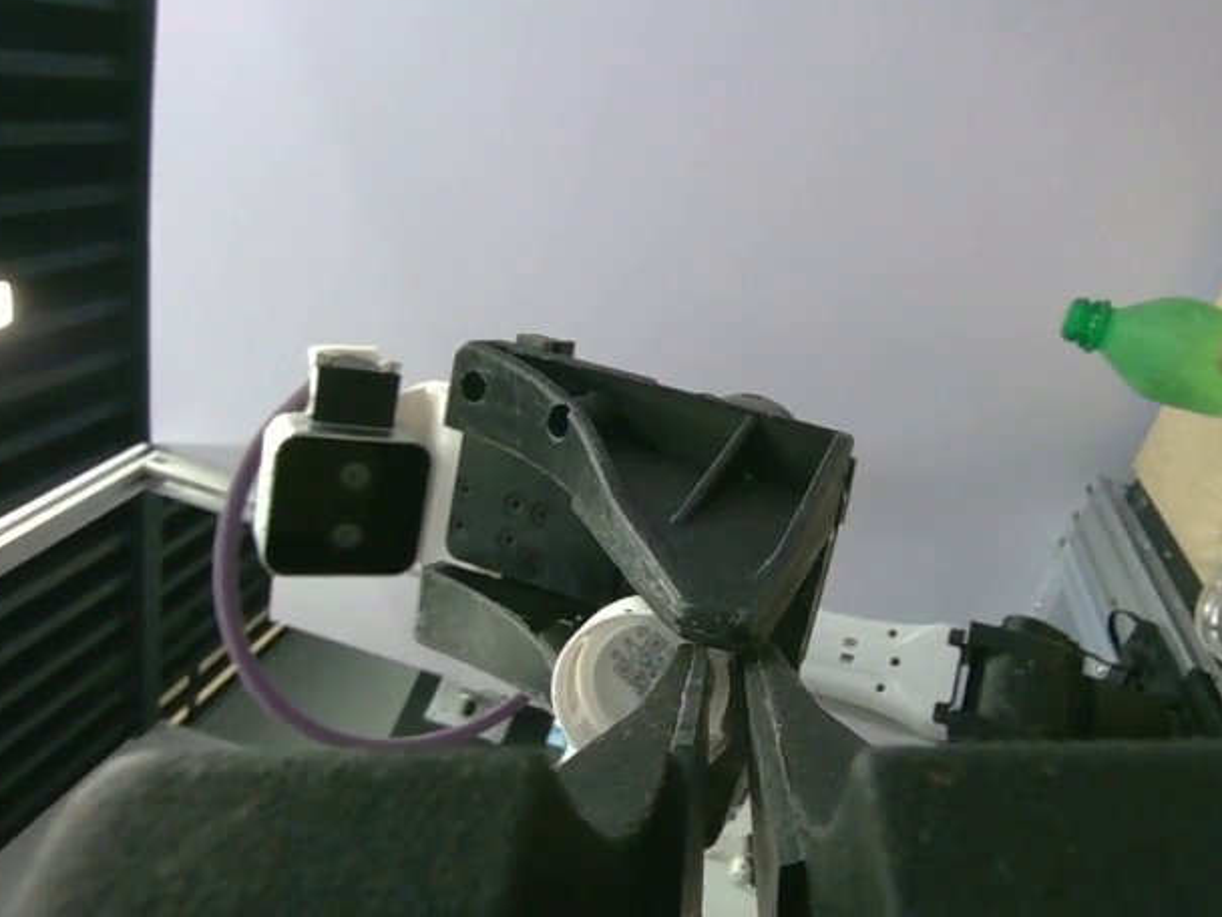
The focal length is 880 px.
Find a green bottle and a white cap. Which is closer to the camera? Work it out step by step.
Green bottle: pixel (1154, 338), depth: about 48.6 cm
White cap: pixel (591, 660), depth: about 14.5 cm
Comparison: 14.5 < 48.6
Closer: white cap
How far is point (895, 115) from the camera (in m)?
0.690
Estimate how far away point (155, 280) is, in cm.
85.8
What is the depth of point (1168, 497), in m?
0.667
